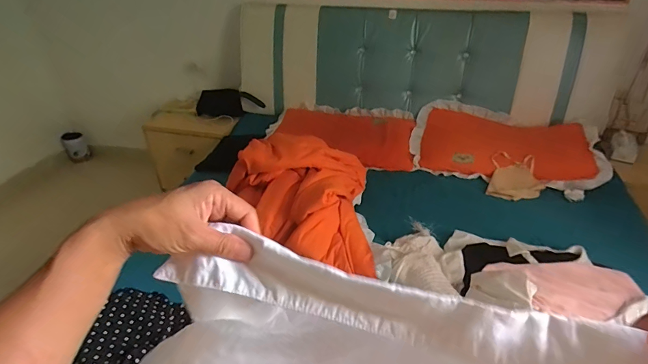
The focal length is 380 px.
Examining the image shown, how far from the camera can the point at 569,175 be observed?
1534 millimetres

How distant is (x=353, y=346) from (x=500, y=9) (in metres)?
1.95

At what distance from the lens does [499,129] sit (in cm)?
180.0

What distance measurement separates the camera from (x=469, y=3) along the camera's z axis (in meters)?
1.81

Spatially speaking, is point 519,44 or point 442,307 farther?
point 519,44

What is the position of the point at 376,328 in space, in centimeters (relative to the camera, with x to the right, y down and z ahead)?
(3.8, 10.5, 26.9)

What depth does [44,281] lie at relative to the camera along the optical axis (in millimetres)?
272

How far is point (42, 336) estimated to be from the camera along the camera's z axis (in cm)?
26.7

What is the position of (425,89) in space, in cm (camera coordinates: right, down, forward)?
(53.3, -48.0, 199.4)

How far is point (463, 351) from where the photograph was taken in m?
0.24

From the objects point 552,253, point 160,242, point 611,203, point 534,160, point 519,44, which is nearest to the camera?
point 160,242

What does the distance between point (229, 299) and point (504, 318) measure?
23.6 cm

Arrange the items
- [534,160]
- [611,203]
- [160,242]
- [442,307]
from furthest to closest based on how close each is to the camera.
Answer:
[534,160] > [611,203] > [160,242] > [442,307]

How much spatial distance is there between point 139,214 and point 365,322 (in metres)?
0.19

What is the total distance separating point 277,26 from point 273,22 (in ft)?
0.10

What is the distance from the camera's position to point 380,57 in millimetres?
1971

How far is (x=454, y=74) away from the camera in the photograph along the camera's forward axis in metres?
1.94

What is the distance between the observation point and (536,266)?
1147 millimetres

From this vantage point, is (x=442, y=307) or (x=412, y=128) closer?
(x=442, y=307)

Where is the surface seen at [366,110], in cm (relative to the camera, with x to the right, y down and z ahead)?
(23.3, -38.4, 205.7)

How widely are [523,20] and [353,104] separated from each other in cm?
89.5

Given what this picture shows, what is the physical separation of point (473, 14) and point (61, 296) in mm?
2001

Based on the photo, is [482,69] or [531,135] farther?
[482,69]
